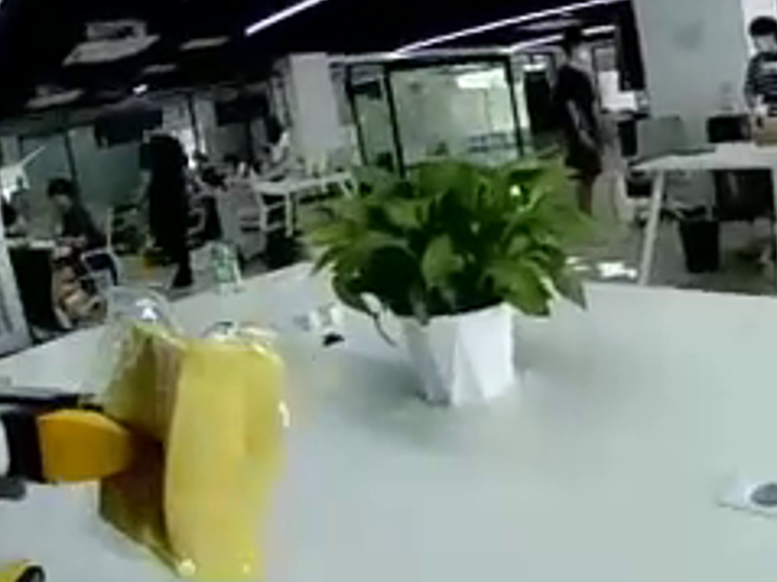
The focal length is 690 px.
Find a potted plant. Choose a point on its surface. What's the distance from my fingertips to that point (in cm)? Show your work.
Where the fingertips would meet: pixel (509, 558), depth ≈ 12.8 cm
Potted plant: pixel (453, 245), depth ≈ 82.7 cm
Forward = object depth - fingertip depth = 82.7 - 12.8 = 69.9 cm
Right of the fingertips ≈ -1.0 cm
Down from the fingertips ≈ -9.5 cm
Distance = √(forward² + right² + down²) = √(69.9² + (-1.0)² + (-9.5)²) = 70.5 cm
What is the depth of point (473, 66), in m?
5.541
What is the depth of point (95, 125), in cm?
529.1
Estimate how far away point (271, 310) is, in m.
1.533
